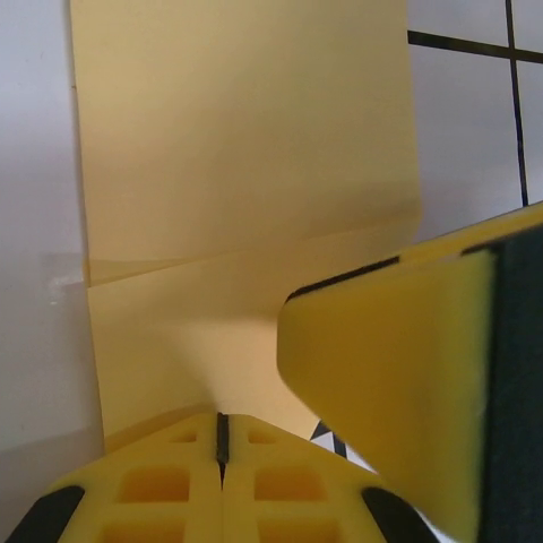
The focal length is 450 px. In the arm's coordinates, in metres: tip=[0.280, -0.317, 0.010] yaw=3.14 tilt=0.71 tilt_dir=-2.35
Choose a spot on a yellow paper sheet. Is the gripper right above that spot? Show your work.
Yellow paper sheet: pixel (241, 170)
Spot straight below the gripper: (222, 437)
Error right in the picture ≈ 0.007 m
Error up in the picture ≈ 0.058 m
Picture right, in the arm's axes = (cos(yaw), sin(yaw)) = (cos(3.14), sin(3.14)) = (-1.000, 0.002)
Picture up, in the arm's axes = (-sin(yaw), cos(yaw)) = (-0.002, -1.000)
Move = error right * picture right + error up * picture up = 0.007 * (-1.000, 0.002) + 0.058 * (-0.002, -1.000) = (-0.007, -0.058) m
Goal = tip + move = (0.280, -0.317) + (-0.007, -0.058) = (0.273, -0.375) m
Distance to move = sqrt((-0.007)^2 + (-0.058)^2) = 0.058 m
Lined up (within 0.02 m)? 0.058 >= 0.02, so no
